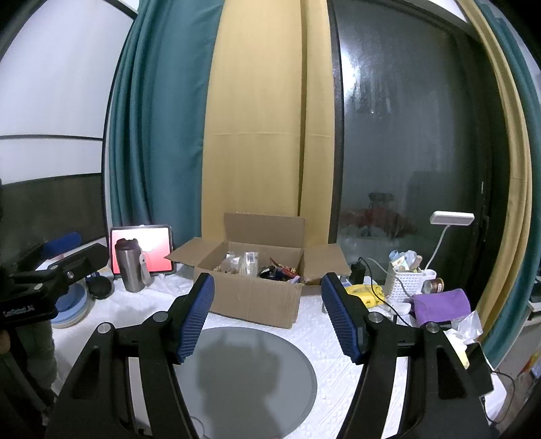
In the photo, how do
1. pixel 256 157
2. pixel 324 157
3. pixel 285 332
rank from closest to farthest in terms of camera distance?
pixel 285 332, pixel 324 157, pixel 256 157

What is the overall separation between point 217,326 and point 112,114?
0.80 metres

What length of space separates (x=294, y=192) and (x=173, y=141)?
450 mm

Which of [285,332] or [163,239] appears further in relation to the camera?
[163,239]

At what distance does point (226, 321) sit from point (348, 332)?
483 mm

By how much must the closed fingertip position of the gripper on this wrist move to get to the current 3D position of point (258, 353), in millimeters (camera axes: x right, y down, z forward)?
(-19, 245, 249)

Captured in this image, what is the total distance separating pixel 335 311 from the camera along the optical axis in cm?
9.1

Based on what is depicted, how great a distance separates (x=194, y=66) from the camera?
562mm

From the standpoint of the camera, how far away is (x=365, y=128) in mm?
643

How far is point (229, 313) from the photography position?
1.554 feet

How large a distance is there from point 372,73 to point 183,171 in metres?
0.81

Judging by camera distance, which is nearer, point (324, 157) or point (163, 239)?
point (324, 157)

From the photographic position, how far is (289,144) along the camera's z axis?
59.5 cm

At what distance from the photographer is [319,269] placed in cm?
49.9

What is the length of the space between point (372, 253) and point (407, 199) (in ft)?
0.91

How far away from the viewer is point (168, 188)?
26.90 inches

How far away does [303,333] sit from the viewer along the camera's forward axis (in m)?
0.45

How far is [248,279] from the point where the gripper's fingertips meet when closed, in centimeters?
35.4

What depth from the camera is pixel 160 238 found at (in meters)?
0.68

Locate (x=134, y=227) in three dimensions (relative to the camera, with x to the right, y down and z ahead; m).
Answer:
(-0.484, 0.023, 0.649)

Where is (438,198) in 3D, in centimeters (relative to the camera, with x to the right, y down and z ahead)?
(72.3, -9.5, 66.1)

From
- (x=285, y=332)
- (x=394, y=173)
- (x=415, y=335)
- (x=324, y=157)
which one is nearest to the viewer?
(x=415, y=335)

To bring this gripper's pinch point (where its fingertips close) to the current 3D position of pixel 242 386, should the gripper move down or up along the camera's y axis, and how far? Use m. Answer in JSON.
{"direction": "down", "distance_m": 0.263}

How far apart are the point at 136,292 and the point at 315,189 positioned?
0.63m

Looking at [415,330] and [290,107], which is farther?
[290,107]

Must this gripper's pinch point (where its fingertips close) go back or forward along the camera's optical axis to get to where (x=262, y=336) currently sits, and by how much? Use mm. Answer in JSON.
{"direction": "forward", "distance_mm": 306}

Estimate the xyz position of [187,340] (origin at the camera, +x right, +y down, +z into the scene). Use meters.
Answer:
(-0.033, 0.049, 0.070)
